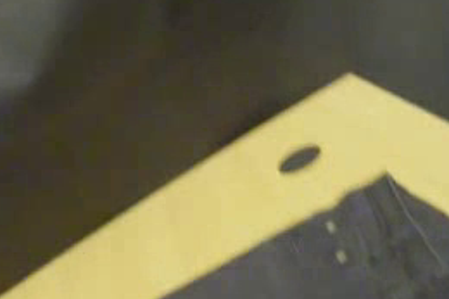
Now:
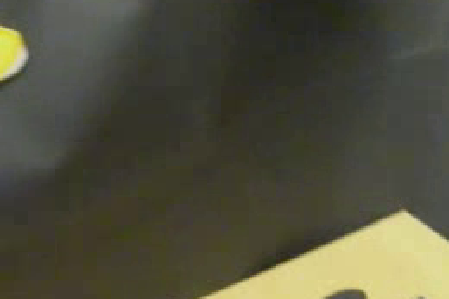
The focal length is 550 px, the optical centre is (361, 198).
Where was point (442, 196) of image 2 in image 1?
[383, 55]
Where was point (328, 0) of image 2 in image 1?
out of view
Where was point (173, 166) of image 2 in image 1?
[137, 65]
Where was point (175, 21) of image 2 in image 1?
out of view
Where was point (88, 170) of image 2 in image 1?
[63, 81]
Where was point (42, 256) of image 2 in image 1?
[34, 167]
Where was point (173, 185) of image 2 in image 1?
[140, 82]
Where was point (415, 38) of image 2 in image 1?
out of view
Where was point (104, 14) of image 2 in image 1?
out of view
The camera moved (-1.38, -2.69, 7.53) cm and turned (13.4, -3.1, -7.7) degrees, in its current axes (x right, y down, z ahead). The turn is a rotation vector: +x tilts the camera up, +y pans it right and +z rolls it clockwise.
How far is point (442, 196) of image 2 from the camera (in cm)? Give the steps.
In image 1: (383, 55)
Lens distortion: too large to triangulate
Depth by eye ≈ 70.0 cm
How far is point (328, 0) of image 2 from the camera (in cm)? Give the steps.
In image 1: out of view, so can't triangulate
Depth by eye ≈ 56.8 cm
